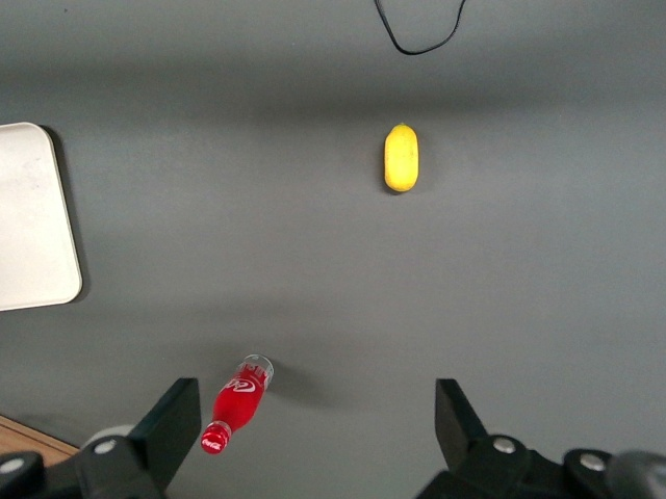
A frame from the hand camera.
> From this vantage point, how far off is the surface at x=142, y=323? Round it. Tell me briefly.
60 centimeters or so.
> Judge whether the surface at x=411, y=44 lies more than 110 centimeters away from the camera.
Nope
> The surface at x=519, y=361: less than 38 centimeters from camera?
Nope
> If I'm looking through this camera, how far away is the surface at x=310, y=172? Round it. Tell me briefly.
I'd estimate 56 centimeters.
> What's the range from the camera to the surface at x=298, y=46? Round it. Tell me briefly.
Somewhere near 54 centimeters.
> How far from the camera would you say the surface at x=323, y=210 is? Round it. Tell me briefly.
Its depth is about 57 centimeters.
